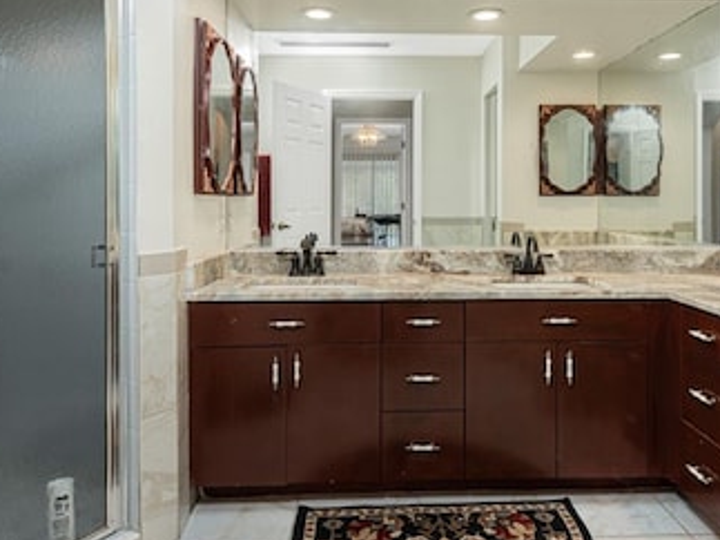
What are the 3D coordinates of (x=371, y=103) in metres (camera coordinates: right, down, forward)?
(0.06, -0.85, 3.05)

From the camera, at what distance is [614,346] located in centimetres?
237

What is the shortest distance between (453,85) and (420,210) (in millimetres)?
671

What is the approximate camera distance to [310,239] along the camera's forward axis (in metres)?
2.92

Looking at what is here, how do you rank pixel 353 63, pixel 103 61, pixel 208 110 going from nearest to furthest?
pixel 103 61 < pixel 208 110 < pixel 353 63

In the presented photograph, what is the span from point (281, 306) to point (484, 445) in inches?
36.8

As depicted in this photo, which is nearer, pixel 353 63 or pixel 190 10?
pixel 190 10

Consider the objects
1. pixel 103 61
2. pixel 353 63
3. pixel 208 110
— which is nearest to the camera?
pixel 103 61

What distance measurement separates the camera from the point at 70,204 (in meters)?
1.97

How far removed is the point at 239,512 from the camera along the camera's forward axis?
2444 mm

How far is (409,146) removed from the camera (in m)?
3.05

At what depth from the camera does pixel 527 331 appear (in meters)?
2.38

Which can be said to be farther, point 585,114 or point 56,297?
point 585,114

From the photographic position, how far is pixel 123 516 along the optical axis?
7.08 feet

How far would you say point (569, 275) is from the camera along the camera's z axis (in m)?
2.90

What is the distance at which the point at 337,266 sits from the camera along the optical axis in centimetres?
296

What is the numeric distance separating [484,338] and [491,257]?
68 cm

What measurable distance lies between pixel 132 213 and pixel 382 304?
0.94m

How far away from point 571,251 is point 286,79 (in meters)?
1.64

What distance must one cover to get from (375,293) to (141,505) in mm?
1048

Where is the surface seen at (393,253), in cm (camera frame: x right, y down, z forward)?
(17, -9, 298)

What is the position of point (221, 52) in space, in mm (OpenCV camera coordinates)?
(-564, -901, 2498)

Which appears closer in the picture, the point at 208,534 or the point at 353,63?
the point at 208,534
